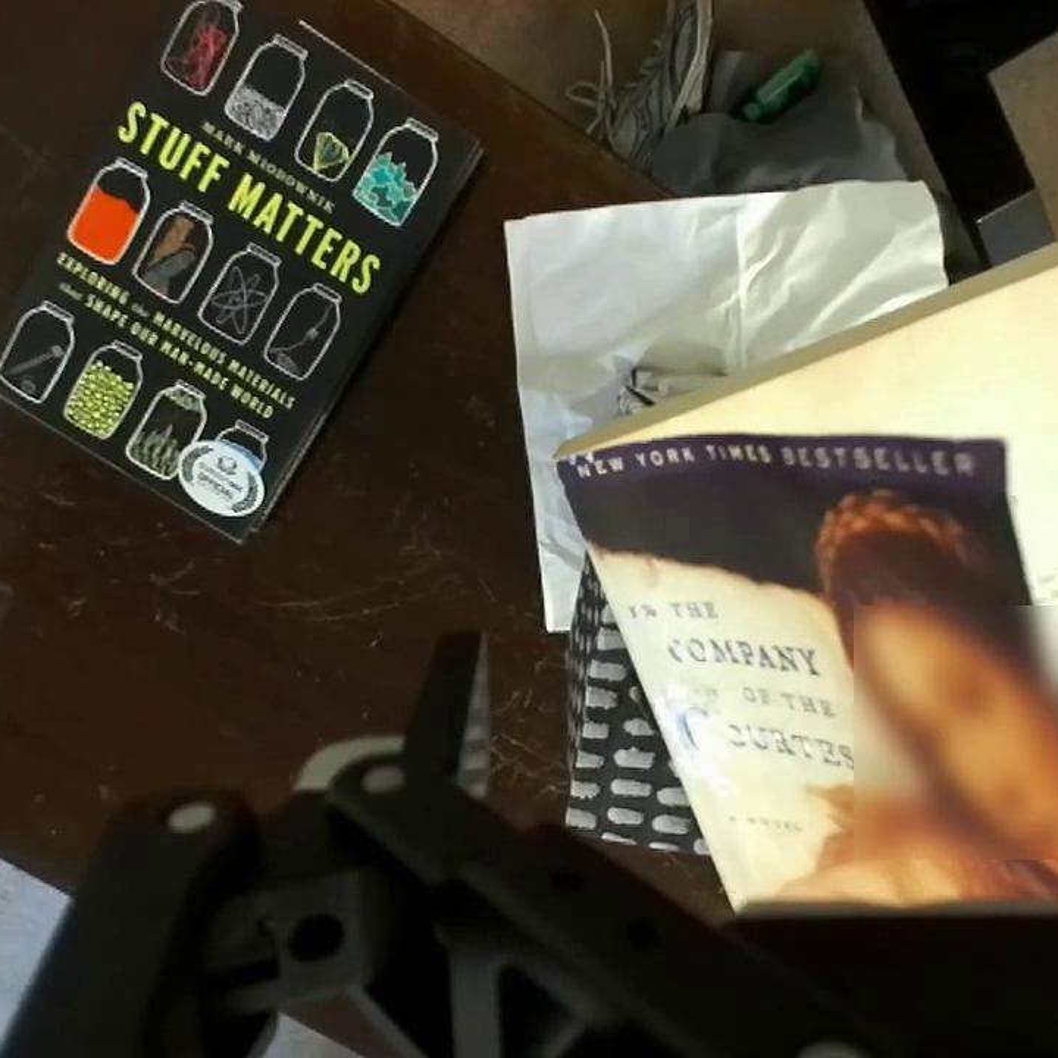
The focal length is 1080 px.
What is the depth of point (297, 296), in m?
0.500
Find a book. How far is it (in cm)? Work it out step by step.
Pixel: (274, 178)
Edges: (104, 459), (347, 55)
Apparent size = √((347 - 104)² + (459 - 55)²) = 471 px
True size ≈ 22.4 cm
Distance = focal length × true size / apparent size = 1080 × 22.4 / 471 = 51.4 cm
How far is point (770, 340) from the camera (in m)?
0.515
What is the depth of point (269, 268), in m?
0.498
